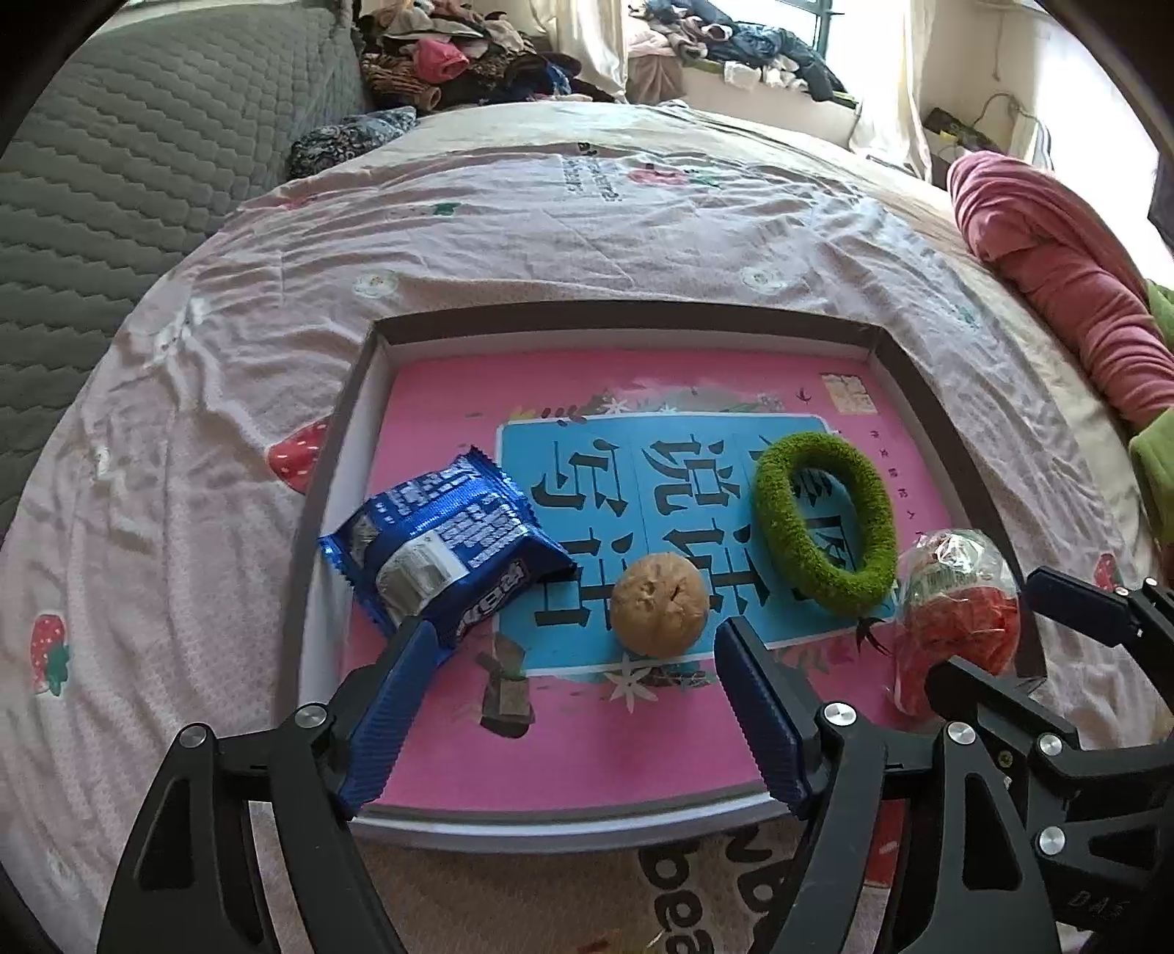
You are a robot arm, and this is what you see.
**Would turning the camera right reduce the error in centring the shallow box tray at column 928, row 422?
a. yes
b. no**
a

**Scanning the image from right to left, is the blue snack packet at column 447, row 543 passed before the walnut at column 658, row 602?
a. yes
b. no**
b

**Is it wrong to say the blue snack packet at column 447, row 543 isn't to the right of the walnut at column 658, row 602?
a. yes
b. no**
b

